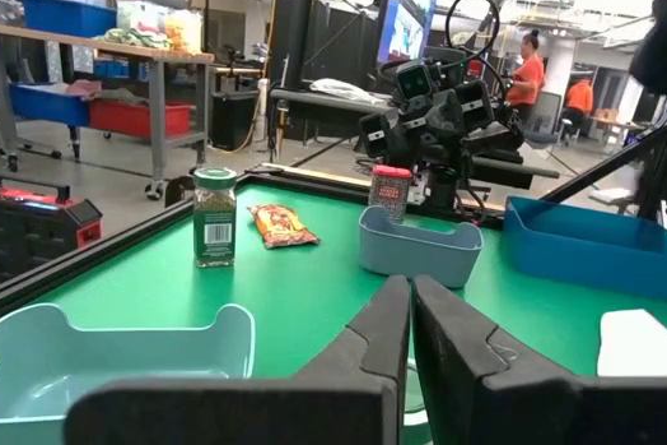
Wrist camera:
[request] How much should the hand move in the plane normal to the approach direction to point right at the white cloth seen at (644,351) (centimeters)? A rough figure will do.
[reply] 26 cm to the right, 21 cm down
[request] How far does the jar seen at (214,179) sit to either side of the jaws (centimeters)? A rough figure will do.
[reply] 18 cm to the left
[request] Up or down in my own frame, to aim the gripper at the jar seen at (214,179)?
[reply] down
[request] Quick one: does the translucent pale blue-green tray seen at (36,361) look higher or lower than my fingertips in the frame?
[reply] lower
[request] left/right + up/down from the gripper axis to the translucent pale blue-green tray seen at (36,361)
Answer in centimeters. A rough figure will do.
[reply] 24 cm to the left, 13 cm down
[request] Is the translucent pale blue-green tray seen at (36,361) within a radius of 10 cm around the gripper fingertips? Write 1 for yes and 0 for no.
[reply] 0
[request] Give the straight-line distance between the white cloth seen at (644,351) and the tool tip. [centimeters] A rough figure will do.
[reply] roughly 41 cm
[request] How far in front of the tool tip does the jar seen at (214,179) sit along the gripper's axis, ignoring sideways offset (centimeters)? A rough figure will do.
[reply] roughly 34 cm
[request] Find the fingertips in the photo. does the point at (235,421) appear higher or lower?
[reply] lower
